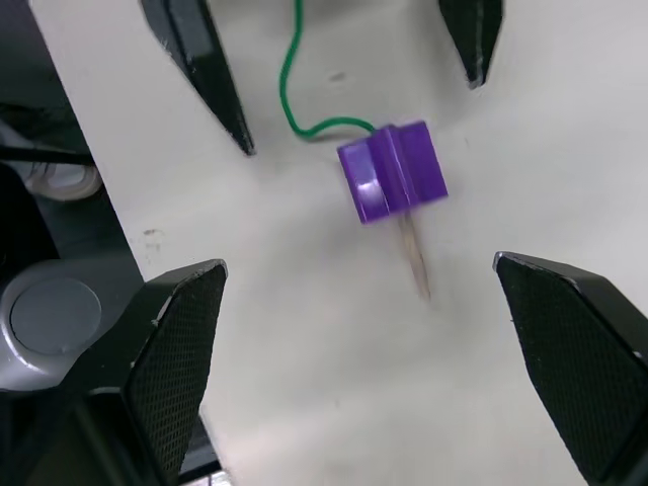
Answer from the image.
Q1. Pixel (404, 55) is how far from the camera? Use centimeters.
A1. Close to 16 centimeters.

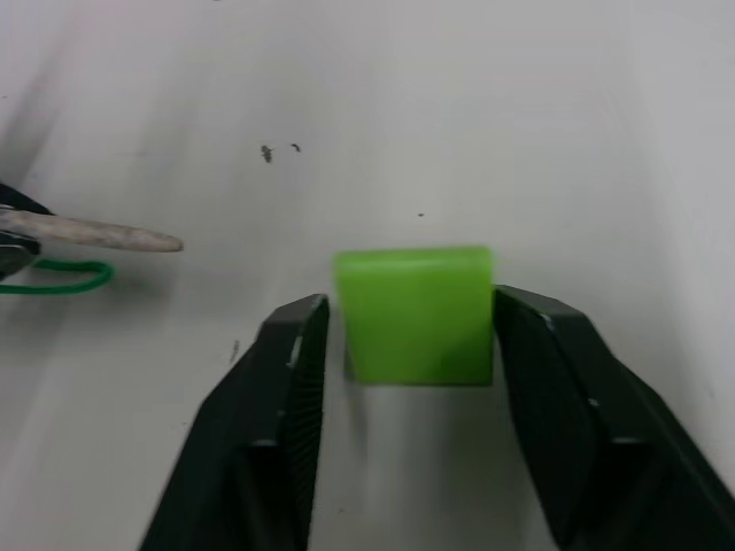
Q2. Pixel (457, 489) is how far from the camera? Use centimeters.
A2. Close to 9 centimeters.

